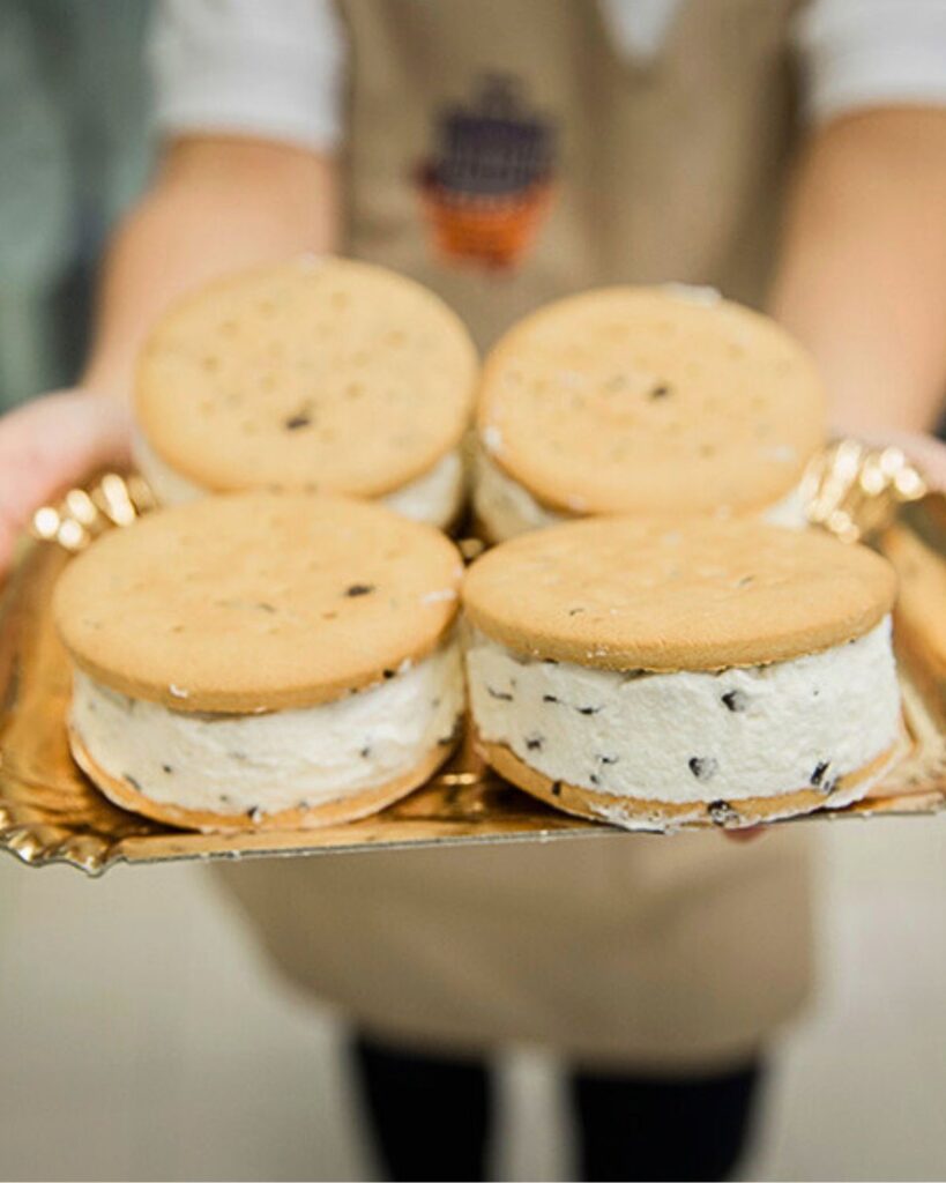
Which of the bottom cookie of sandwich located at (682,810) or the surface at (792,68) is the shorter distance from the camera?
the bottom cookie of sandwich located at (682,810)

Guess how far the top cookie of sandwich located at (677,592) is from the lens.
46.7 centimeters

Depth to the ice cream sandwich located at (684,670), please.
45.4 centimeters

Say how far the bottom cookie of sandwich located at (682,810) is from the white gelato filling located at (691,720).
2.2 centimeters

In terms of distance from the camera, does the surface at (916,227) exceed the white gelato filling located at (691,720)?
yep

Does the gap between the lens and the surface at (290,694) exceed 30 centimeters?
yep

